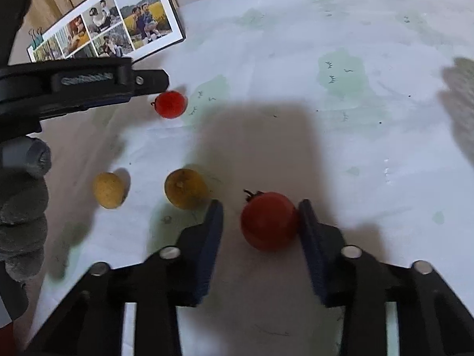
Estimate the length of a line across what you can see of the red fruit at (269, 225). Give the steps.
Physical size ≈ 2.8 cm
Opposite edges: (269, 192), (269, 251)
Apparent size = 251 - 192 = 59 px
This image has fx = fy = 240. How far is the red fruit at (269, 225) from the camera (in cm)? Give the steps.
Depth = focal length · physical size / apparent size = 240 · 2.8 / 59 = 11.4 cm
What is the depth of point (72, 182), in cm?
19.2
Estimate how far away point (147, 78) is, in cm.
15.1
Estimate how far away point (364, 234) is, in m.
0.109
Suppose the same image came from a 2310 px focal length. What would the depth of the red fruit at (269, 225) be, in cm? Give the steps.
Depth = focal length · physical size / apparent size = 2310 · 2.8 / 59 = 109.6 cm
